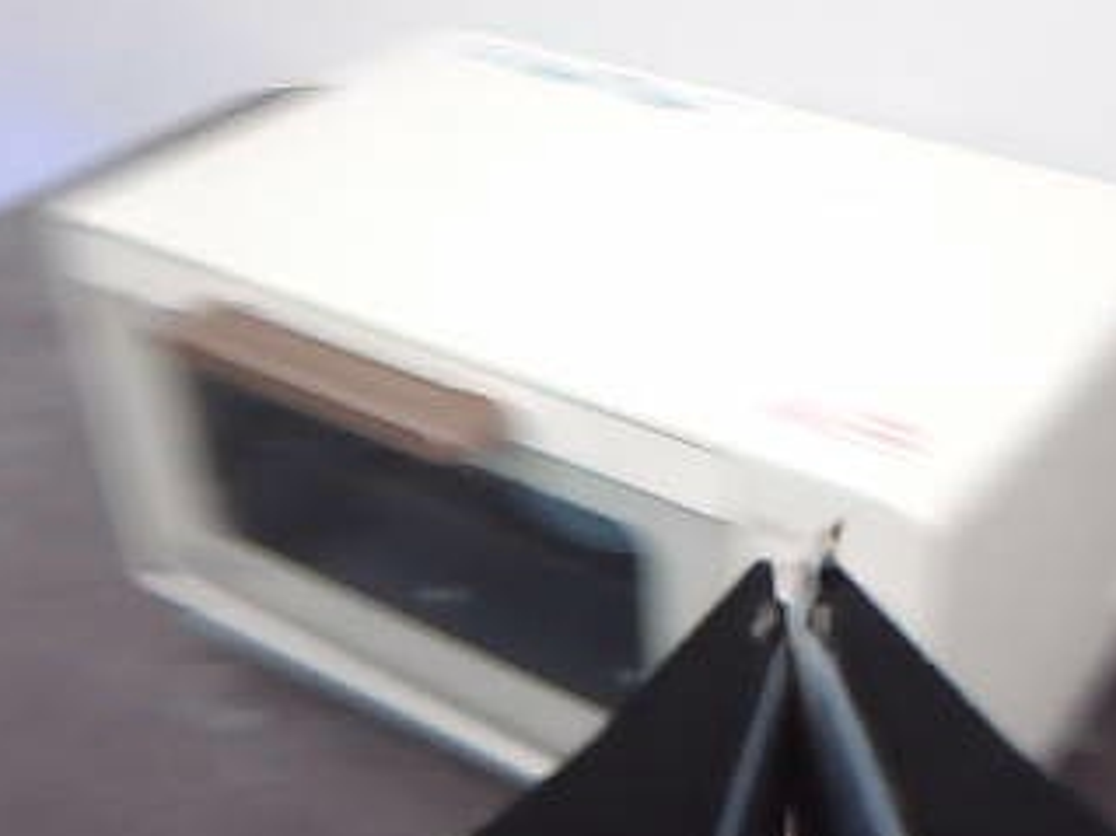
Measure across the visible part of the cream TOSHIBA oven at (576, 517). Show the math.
True size: about 26.3 cm
Edge pixels: (518, 767), (678, 86)
Apparent size = sqrt((678 - 518)^2 + (767 - 86)^2) = 700 px
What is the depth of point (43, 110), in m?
1.196
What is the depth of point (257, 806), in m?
0.585
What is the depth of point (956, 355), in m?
0.459
